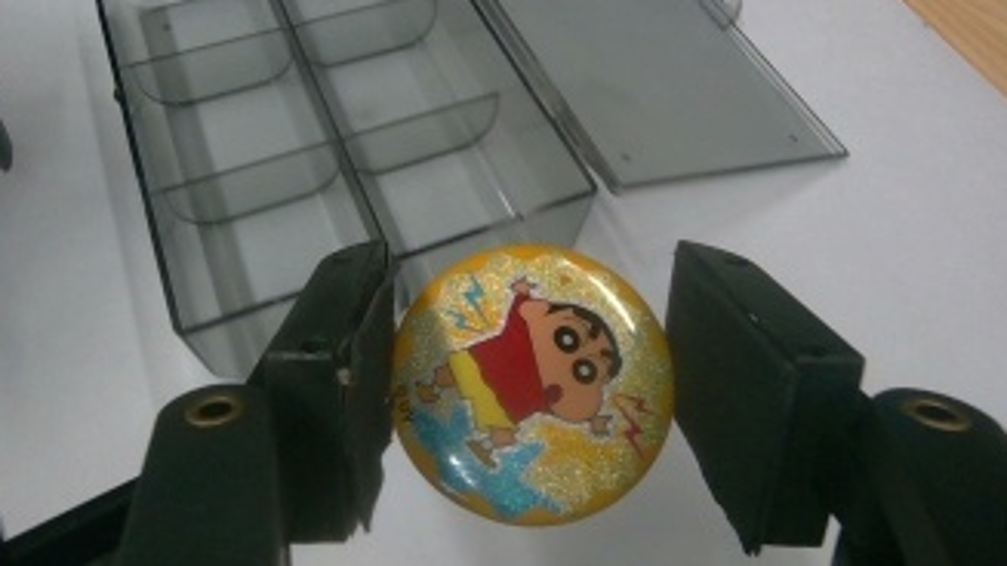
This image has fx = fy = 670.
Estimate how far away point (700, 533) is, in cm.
19.4
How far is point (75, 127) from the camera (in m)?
0.255
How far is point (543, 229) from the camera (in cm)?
20.1
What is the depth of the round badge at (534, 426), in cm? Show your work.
Actual size ≈ 3.6 cm
Edge pixels: (534, 247), (534, 524)
Size in pixels = 524 - 247 = 277 px
Distance = focal length × actual size / size in pixels = 670 × 3.6 / 277 = 8.7 cm
